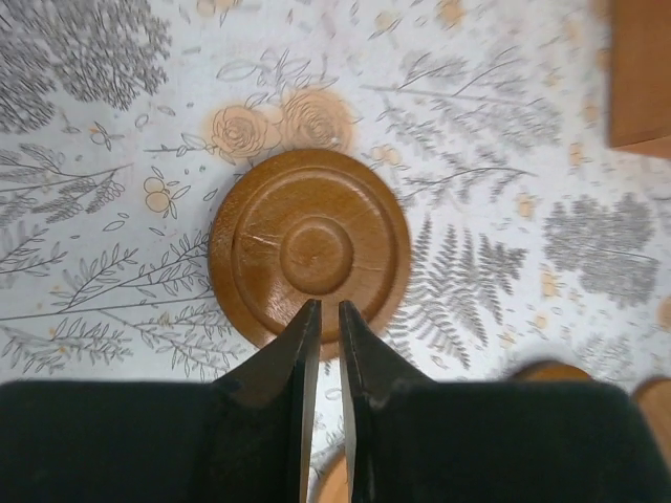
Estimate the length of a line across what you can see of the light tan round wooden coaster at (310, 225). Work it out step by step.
Physical size ≈ 10.6 cm
Edges: (211, 232), (409, 271)
Size in pixels = √((409 − 211)² + (271 − 232)²) = 202 px
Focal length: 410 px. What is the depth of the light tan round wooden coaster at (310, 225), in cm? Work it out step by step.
Distance from the camera = focal length × physical size / size in pixels = 410 × 10.6 / 202 = 21.5 cm
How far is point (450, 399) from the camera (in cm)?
3.3
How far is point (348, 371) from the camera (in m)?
0.085
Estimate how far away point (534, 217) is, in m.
0.277
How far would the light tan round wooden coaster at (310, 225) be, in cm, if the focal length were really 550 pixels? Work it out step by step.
Distance from the camera = focal length × physical size / size in pixels = 550 × 10.6 / 202 = 28.9 cm
